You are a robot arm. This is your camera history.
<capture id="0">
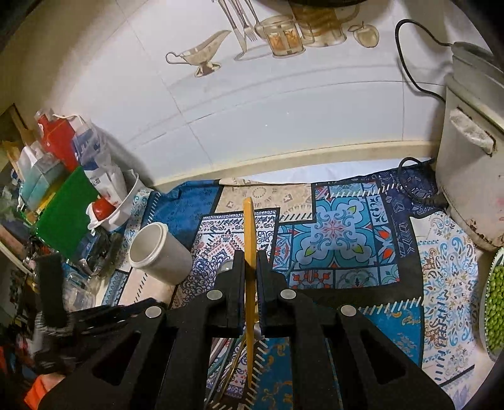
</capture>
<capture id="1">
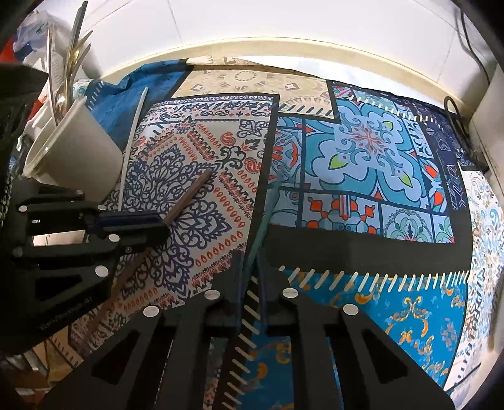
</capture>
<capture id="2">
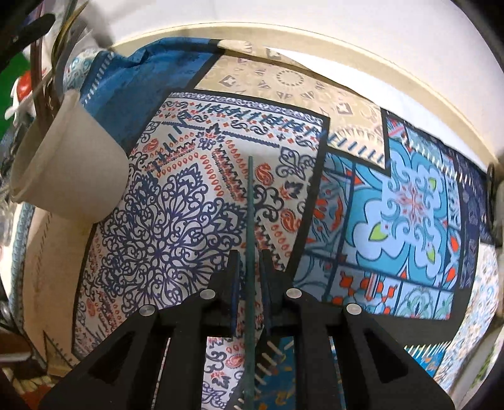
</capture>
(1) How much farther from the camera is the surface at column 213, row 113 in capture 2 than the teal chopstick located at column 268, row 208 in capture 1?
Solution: 24 mm
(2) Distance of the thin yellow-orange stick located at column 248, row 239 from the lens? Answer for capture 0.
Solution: 108 mm
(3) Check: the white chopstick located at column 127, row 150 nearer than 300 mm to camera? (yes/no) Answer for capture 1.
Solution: yes
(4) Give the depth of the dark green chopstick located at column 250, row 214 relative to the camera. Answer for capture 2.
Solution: 135 mm
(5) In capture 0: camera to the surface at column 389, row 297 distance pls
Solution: 183 mm
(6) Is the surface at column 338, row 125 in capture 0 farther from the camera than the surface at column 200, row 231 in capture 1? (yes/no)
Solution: yes
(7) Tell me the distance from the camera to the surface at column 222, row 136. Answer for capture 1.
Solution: 175 mm
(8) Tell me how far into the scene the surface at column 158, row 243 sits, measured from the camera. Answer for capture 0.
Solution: 278 mm
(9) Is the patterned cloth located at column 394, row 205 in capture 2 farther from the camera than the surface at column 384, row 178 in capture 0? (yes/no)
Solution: no
